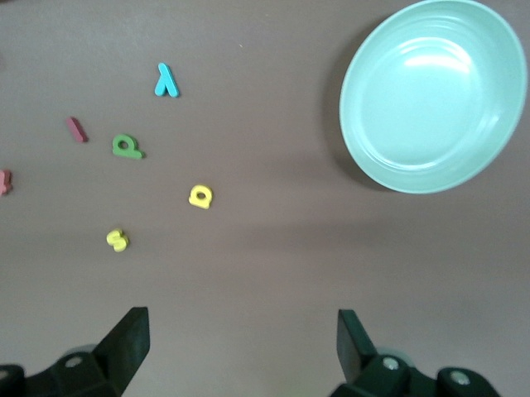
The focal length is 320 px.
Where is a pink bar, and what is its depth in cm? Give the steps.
Position in the image: (72, 123)
Opposite edges: (69, 117), (83, 141)
Apparent span = sqrt((83 - 69)**2 + (141 - 117)**2) = 28 px
Physical span ~ 2.9 cm
Distance = focal length * physical span / apparent span = 320 * 2.9 / 28 = 33.1 cm
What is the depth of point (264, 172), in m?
0.381
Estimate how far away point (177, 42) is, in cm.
33.3
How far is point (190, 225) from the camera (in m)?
0.399
